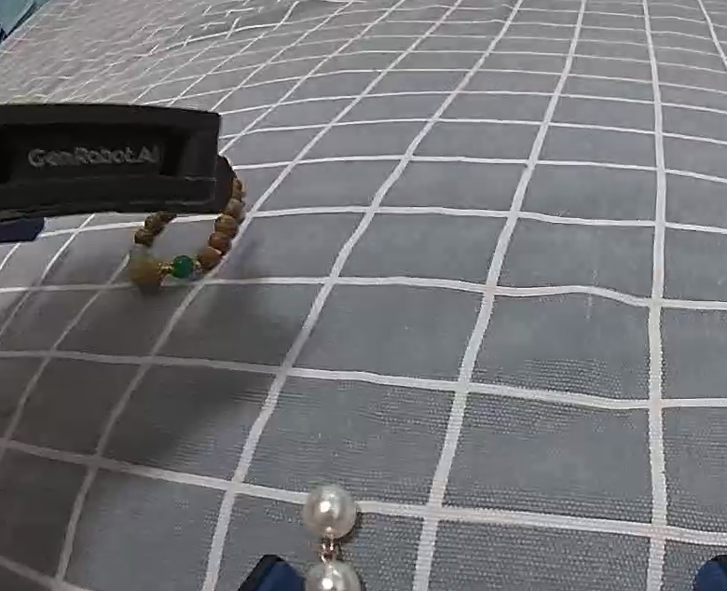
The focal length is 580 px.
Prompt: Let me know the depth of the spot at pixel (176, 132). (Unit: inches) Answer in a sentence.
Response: Relative to the camera, the spot at pixel (176, 132) sits at a depth of 4.8 inches.

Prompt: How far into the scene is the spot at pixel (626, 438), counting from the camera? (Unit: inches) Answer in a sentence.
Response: The spot at pixel (626, 438) is at a depth of 4.8 inches.

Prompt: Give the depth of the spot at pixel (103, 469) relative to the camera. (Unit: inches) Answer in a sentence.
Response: The spot at pixel (103, 469) has a depth from the camera of 5.9 inches.

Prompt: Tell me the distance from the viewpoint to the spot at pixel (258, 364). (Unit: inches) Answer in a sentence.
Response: The distance from the camera to the spot at pixel (258, 364) is 6.4 inches.

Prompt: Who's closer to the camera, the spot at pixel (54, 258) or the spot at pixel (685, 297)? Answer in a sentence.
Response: From the camera's viewpoint, the closer of the spot at pixel (54, 258) and the spot at pixel (685, 297) is the spot at pixel (685, 297).

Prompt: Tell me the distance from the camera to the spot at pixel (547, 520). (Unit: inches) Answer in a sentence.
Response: Relative to the camera, the spot at pixel (547, 520) sits at a depth of 4.4 inches.

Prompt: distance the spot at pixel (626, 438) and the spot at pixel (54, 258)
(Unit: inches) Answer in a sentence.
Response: The 3D distance between the spot at pixel (626, 438) and the spot at pixel (54, 258) comes to 9.9 inches.

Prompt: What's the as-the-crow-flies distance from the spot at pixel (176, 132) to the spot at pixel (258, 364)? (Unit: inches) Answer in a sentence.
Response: Between the spot at pixel (176, 132) and the spot at pixel (258, 364), the distance is 2.8 inches.

